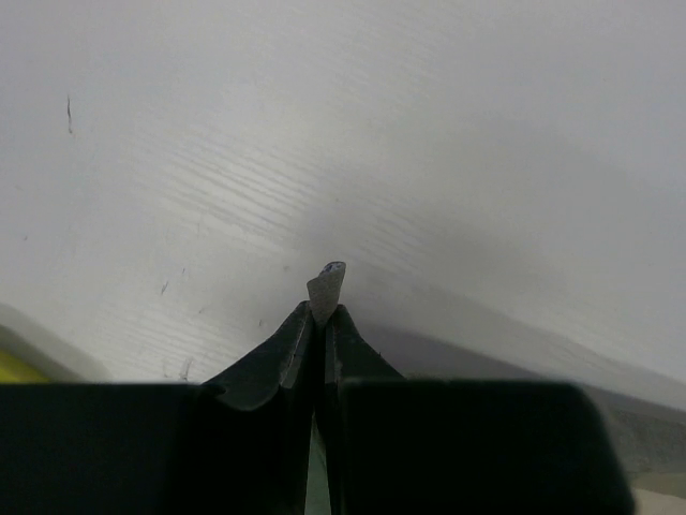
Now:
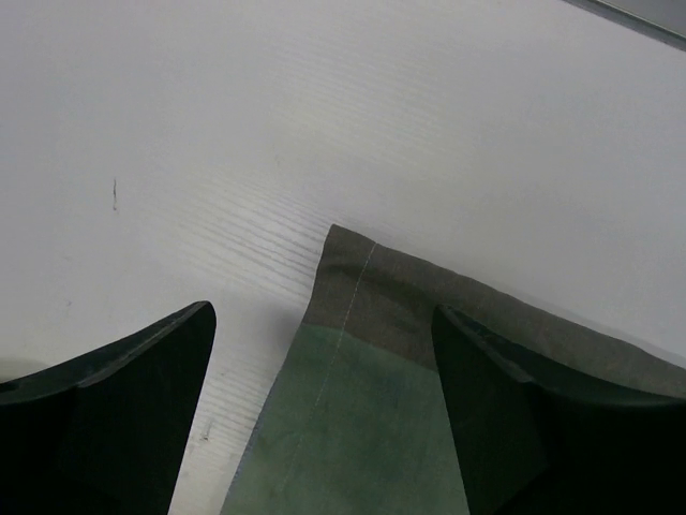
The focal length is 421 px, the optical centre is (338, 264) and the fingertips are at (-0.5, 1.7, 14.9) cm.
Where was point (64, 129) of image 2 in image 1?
out of view
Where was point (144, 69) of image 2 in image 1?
out of view
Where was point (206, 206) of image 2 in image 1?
[176, 130]
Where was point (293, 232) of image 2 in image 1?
[274, 159]
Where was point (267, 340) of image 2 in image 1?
[251, 275]
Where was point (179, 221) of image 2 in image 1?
[146, 146]
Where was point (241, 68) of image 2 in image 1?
out of view
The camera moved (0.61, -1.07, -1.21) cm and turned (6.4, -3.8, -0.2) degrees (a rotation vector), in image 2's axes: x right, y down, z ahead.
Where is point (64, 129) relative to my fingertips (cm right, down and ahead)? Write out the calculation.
Match in image 1: out of view, so can't triangulate
Depth by eye: about 21.8 cm
Right of the camera: about -14.4 cm
Down from the camera: about -7.1 cm
Offset = (right, down, depth) - fingertips = (-14.4, -7.1, 21.8) - (-0.5, 1.7, 14.9) = (-13.9, -8.8, 6.9) cm
Between the fingers? no
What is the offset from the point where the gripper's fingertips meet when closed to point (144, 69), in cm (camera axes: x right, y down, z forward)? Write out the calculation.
Match in image 1: out of view, so can't triangulate
Depth by eye: about 21.8 cm
Right of the camera: about -10.2 cm
Down from the camera: about -10.3 cm
Offset = (right, down, depth) - fingertips = (-10.2, -10.3, 21.8) - (-0.5, 1.7, 14.9) = (-9.7, -12.0, 6.9) cm
Between the fingers? no
